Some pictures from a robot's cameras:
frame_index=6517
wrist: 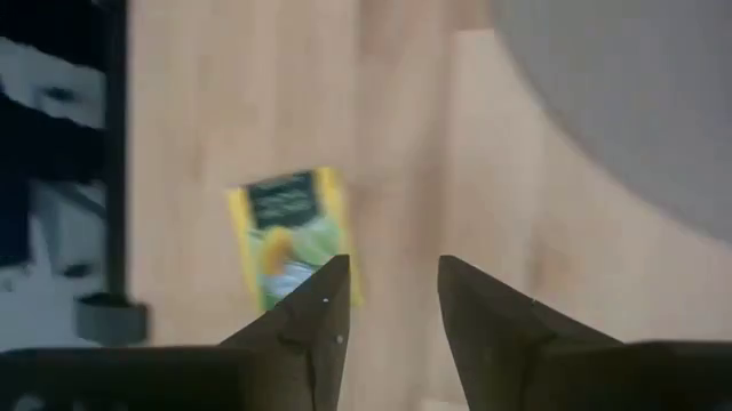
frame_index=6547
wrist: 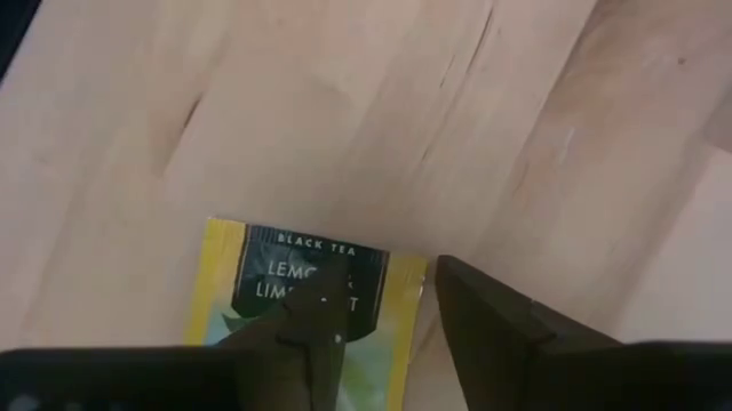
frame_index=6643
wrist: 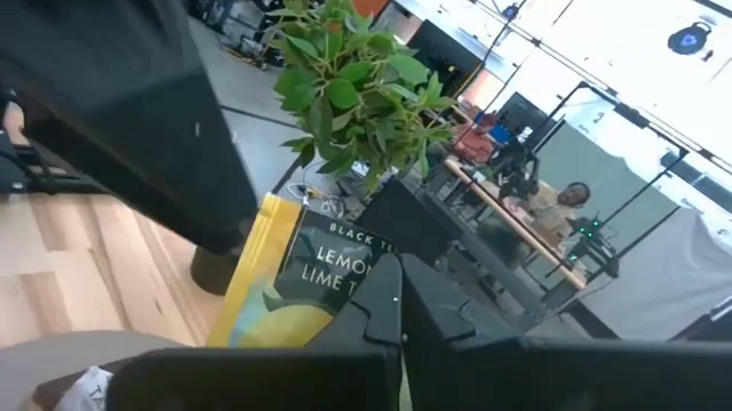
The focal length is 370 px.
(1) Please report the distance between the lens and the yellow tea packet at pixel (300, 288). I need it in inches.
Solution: 4.1
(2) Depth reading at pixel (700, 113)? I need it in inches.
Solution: 131.9
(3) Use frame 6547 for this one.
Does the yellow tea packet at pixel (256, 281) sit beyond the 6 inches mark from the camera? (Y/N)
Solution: N.
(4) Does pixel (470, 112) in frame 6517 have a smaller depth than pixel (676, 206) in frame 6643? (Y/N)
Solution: Y.
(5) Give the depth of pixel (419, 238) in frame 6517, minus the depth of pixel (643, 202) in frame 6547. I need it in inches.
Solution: 3.3
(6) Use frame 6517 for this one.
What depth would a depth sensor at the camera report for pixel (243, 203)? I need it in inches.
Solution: 8.6
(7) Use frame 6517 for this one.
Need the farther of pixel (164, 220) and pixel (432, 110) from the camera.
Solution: pixel (164, 220)
